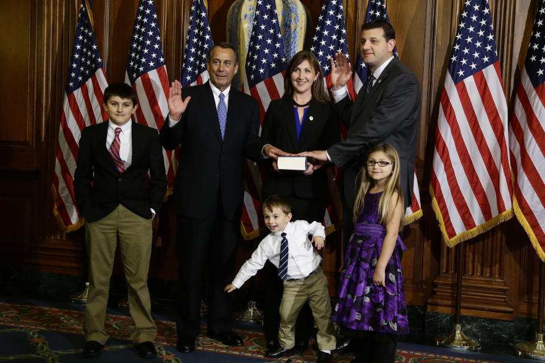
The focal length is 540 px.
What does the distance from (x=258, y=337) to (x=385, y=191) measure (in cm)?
160

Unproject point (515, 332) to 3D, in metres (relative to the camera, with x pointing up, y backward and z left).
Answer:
(-1.20, -4.29, -1.93)

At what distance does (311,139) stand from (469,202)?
1.39 metres

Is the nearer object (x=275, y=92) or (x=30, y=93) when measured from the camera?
(x=275, y=92)

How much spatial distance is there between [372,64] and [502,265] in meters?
2.01

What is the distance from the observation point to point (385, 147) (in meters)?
3.28

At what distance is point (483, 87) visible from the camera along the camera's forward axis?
4.13 metres

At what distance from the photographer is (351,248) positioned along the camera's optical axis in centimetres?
336

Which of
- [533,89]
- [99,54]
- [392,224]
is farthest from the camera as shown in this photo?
[99,54]

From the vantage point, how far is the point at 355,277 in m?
3.29

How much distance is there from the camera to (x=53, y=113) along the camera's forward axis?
17.6ft

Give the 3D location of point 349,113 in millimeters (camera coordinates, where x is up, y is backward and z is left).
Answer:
(474, -3771, -541)

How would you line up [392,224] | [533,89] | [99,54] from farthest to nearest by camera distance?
[99,54] → [533,89] → [392,224]

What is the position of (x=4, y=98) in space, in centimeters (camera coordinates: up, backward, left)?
(85, -549, 272)

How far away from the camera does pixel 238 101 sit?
3.84 m

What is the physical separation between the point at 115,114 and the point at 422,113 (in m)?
2.50

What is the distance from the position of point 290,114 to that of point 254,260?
105 cm

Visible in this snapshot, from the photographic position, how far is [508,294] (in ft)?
14.3

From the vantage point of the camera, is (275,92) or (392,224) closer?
(392,224)

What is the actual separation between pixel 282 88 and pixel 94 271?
211cm

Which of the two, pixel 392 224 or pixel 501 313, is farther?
pixel 501 313

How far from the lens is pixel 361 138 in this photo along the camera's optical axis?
3402mm

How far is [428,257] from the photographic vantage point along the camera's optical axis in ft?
15.0
